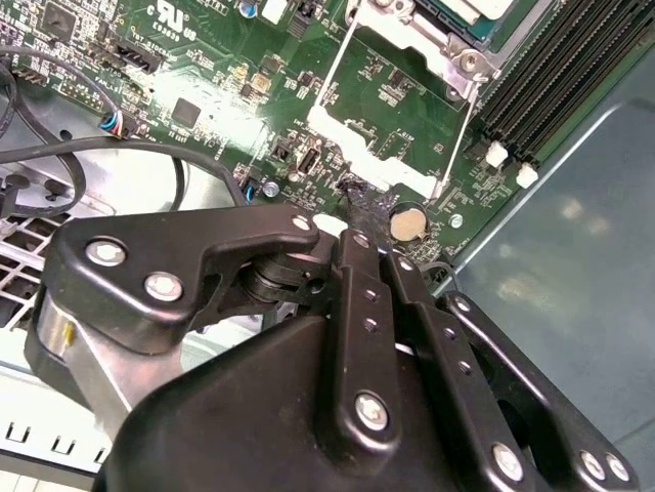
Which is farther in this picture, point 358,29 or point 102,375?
point 358,29

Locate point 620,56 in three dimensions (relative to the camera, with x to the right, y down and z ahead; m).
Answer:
(0.131, -0.083, 0.178)

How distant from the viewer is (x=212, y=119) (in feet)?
0.618

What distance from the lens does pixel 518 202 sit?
8.30 inches

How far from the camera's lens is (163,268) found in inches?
2.92

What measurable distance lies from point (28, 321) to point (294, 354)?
5.57 inches

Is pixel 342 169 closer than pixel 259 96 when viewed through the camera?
No

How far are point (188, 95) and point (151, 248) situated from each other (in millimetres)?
128

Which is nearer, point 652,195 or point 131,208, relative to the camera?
point 652,195

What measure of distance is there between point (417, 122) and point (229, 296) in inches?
5.17

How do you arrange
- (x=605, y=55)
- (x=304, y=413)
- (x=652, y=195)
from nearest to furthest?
(x=304, y=413) < (x=652, y=195) < (x=605, y=55)

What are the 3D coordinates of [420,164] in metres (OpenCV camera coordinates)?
(0.047, -0.040, 0.204)

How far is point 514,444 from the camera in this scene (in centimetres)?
7.0

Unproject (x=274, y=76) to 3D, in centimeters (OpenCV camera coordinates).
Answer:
(-2.3, -7.4, 17.9)

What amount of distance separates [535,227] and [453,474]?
0.158m

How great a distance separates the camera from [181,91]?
0.594 feet

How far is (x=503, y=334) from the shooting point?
0.115m

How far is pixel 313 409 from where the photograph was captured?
0.066 m

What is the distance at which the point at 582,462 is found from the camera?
3.13 inches

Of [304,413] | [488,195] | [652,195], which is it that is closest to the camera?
[304,413]

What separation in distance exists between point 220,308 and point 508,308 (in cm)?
14.0

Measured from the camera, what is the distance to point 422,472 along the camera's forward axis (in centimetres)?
6.5
